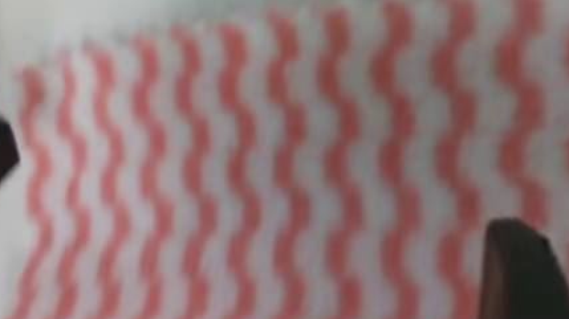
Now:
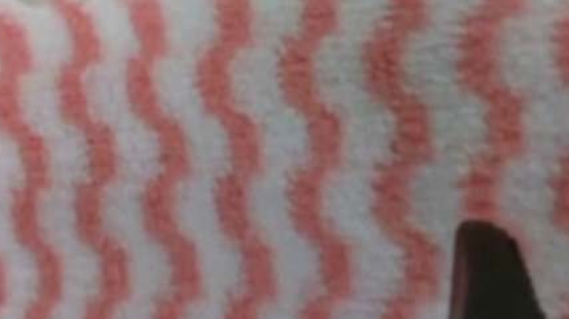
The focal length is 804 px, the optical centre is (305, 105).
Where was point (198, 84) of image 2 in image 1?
[371, 73]
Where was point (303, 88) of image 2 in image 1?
[448, 76]
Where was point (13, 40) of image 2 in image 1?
[237, 43]
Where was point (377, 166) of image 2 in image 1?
[501, 133]
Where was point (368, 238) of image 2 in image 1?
[492, 188]
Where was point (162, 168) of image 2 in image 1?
[339, 135]
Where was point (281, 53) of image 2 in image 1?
[433, 51]
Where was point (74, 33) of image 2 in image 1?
[283, 38]
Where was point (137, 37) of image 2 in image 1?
[328, 41]
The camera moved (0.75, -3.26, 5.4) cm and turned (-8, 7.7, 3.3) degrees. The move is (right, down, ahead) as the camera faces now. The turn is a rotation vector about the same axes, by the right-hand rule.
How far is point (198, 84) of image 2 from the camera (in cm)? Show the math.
Match in image 1: (371, 73)
Lens distortion: small
With the camera's turn undone = (371, 73) rotated by (8, -7.7, -3.3) degrees = (258, -41)
Shift in y = -41 - 84 = -125 px
Pixels from centre = -41 - 105 = -146 px
Depth = (focal length · move down - pixels from centre · move ahead) / shift = (804 · (-3.26) - (-146) · 5.4) / (-125) = (-2621.04 - (-788.4)) / (-125) = -1832.64 / (-125) = 14.7 cm
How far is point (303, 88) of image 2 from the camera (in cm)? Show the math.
Match in image 1: (448, 76)
Lens distortion: small
With the camera's turn undone = (448, 76) rotated by (8, -7.7, -3.3) degrees = (335, -42)
Shift in y = -42 - 88 = -130 px
Pixels from centre = -42 - 105 = -147 px
Depth = (focal length · move down - pixels from centre · move ahead) / shift = (804 · (-3.26) - (-147) · 5.4) / (-130) = (-2621.04 - (-793.8)) / (-130) = -1827.24 / (-130) = 14.1 cm
